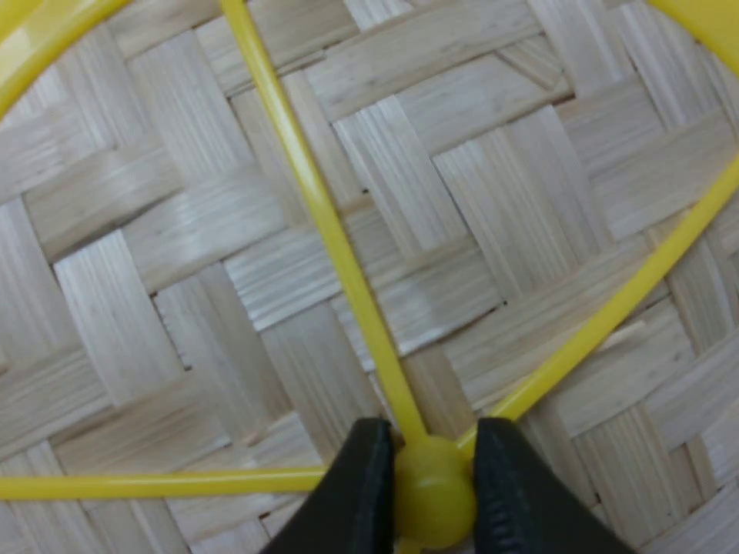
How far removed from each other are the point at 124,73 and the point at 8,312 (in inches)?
1.84

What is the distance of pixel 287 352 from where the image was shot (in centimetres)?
12.5

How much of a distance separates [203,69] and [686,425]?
10.9cm

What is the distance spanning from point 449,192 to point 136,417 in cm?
6.8

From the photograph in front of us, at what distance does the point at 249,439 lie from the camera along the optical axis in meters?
0.12

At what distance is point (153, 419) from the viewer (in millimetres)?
125

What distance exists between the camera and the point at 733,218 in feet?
0.43

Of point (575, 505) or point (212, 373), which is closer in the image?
point (575, 505)

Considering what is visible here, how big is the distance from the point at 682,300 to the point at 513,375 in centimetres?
3.6

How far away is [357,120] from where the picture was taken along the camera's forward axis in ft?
0.41

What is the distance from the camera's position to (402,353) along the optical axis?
12.4 centimetres

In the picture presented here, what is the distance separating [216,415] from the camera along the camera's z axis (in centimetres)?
12.5

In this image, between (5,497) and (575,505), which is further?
(5,497)

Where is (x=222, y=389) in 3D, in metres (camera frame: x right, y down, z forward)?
(-0.026, 0.020, 0.125)

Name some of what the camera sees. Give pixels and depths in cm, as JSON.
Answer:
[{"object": "lid", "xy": [433, 495], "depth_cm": 10.6}]

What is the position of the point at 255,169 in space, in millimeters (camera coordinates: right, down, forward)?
(-20, -19, 124)

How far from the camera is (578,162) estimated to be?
128 mm

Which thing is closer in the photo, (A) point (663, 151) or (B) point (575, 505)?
(B) point (575, 505)
